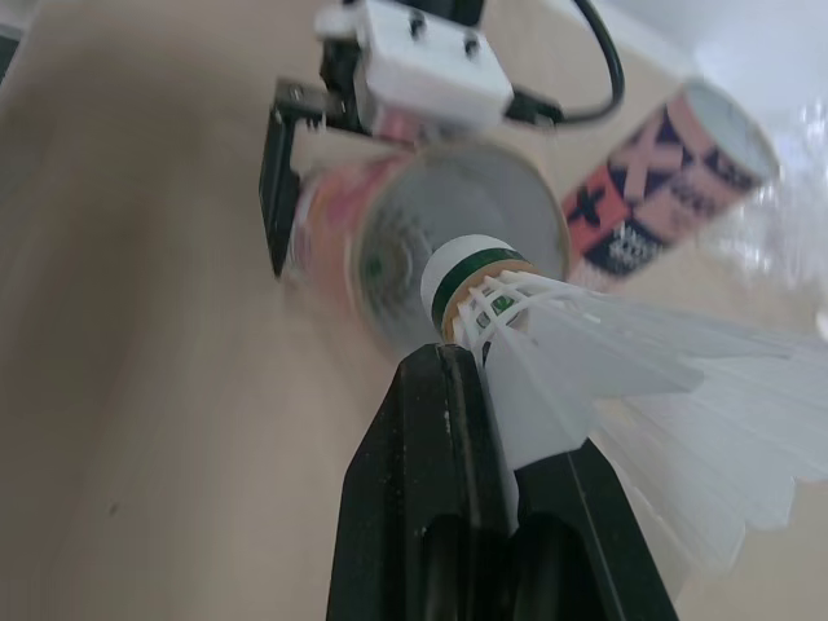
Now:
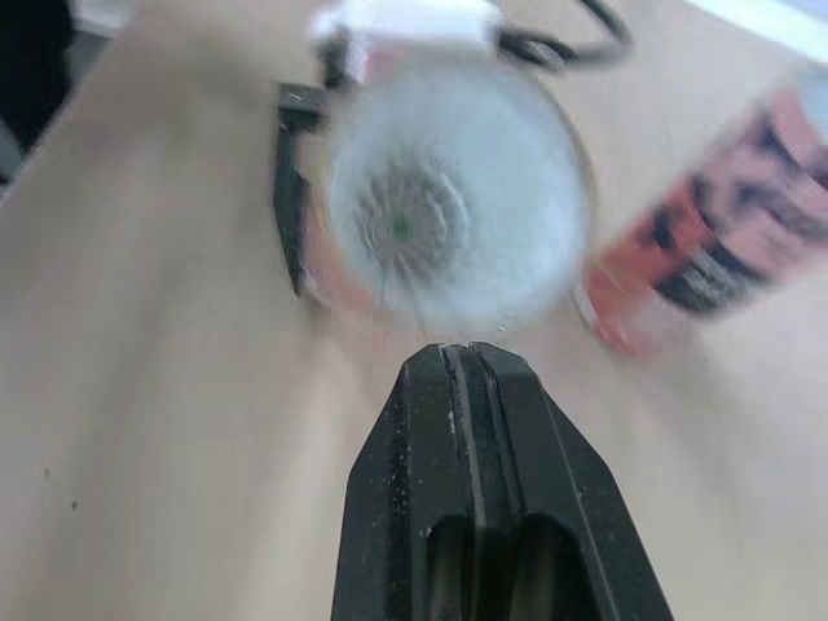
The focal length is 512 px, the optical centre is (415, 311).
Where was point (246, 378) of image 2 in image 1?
[251, 364]
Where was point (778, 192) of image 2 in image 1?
[677, 176]
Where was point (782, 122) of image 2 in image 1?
[677, 123]
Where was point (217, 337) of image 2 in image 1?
[216, 327]
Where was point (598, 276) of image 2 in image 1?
hidden
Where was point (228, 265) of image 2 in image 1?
[211, 259]
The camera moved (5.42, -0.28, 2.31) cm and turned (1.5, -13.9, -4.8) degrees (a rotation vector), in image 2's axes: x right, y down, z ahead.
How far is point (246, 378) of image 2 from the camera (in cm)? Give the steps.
In image 1: (251, 364)
Lens distortion: small
Without the rotation = (251, 364) rotated by (-1.5, 13.9, 4.8) degrees = (376, 367)
Disparity in x = 376 - 246 = 130 px
Pixels from centre = 376 - 415 = -39 px
Depth = (focal length * move right - pixels from centre * move ahead) / disparity = (512 * 5.42 - (-39) * 2.31) / 130 = (2775.04 - (-90.09)) / 130 = 2865.13 / 130 = 22.0 cm
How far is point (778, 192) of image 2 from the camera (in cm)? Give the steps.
In image 1: (677, 176)
Lens distortion: small
Without the rotation = (677, 176) rotated by (-1.5, 13.9, 4.8) degrees = (870, 199)
Disparity in x = 870 - 778 = 92 px
Pixels from centre = 870 - 415 = 455 px
Depth = (focal length * move right - pixels from centre * move ahead) / disparity = (512 * 5.42 - 455 * 2.31) / 92 = (2775.04 - 1051.05) / 92 = 1723.99 / 92 = 18.7 cm
